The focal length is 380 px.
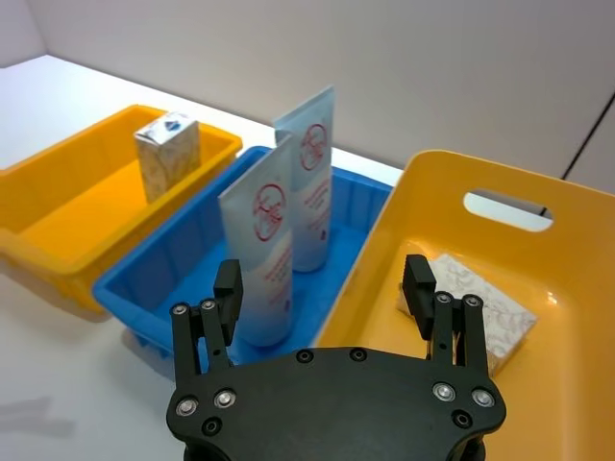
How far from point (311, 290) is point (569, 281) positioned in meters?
0.253

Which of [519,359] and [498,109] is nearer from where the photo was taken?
[519,359]

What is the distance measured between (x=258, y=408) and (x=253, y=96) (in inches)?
21.16

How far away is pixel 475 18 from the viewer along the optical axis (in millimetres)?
351

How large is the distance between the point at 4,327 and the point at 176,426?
34.4 cm

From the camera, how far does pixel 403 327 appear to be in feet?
1.167

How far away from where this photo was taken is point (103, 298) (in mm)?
286

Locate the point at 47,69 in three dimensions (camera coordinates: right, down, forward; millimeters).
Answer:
(-501, -303, 714)

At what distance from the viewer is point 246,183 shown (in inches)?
8.74

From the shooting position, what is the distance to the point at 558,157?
40.2cm

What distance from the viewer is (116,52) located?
66.6 centimetres

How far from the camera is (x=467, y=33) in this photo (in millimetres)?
363

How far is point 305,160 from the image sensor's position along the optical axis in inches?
11.37

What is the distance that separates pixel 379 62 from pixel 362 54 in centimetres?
2.2

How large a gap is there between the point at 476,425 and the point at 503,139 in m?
0.389

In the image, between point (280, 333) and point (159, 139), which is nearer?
point (280, 333)

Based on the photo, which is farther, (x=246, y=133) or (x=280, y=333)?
(x=246, y=133)

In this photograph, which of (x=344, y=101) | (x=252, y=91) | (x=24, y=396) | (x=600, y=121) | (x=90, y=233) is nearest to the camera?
(x=24, y=396)

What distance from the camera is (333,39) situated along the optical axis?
0.440m

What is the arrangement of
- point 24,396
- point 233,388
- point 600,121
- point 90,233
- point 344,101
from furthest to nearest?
point 344,101
point 90,233
point 600,121
point 24,396
point 233,388

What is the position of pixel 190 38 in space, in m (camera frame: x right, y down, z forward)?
(-0.176, -0.282, 0.557)

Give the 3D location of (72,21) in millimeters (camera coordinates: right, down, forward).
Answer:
(-427, -372, 673)

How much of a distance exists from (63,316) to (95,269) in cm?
8.0
